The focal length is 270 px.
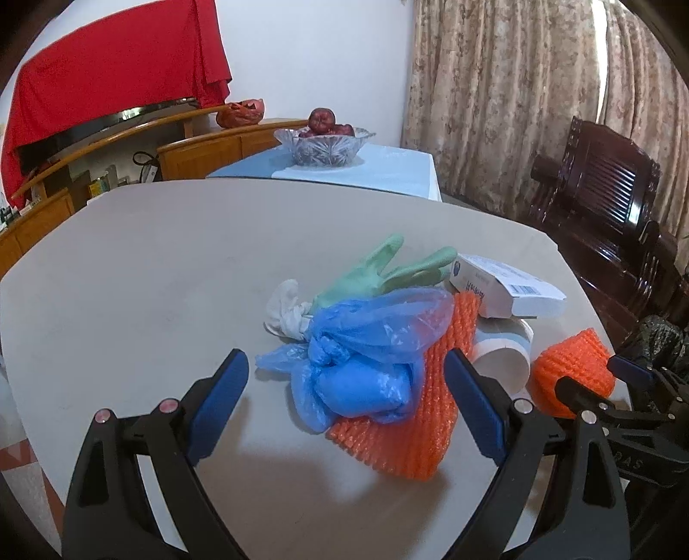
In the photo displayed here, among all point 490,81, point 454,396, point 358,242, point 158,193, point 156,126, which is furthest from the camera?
point 490,81

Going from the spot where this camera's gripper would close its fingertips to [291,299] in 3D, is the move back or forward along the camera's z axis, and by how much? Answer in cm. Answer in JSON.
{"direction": "forward", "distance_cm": 7.3}

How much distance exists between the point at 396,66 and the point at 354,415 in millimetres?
2672

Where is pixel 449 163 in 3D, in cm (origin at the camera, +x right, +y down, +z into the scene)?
(88.0, -101.7, 198.5)

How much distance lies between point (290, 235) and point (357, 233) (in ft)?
0.287

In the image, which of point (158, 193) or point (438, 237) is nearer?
point (438, 237)

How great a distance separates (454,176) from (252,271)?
2.203 meters

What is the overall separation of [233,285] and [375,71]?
7.677ft

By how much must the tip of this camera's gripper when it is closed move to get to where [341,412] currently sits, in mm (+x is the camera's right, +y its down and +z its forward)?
(-3, 35, 1)

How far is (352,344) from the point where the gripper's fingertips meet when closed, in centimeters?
0.8

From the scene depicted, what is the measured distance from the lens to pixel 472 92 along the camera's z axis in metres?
1.503

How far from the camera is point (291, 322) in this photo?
0.630ft

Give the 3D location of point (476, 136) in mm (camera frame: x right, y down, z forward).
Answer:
(1037, -1168, 1693)

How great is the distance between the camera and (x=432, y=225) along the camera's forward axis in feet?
1.235

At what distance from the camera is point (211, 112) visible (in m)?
0.910

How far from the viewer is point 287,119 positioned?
4.282 ft

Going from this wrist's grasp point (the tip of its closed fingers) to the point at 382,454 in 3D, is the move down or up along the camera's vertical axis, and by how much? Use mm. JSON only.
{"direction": "down", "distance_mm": 60}

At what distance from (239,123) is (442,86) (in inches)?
65.51

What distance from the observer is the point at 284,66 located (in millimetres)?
1281

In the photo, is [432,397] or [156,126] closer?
[432,397]

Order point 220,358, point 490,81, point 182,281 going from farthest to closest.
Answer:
point 490,81 > point 182,281 > point 220,358

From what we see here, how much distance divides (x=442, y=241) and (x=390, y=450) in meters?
0.285

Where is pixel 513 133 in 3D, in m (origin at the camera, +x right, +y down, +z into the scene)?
(1.221, -1.090, 1.423)

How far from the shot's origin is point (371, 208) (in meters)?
0.416

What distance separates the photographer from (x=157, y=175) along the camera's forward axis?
40.82 inches

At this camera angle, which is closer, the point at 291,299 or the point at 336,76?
the point at 291,299

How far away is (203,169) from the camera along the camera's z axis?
100.3 centimetres
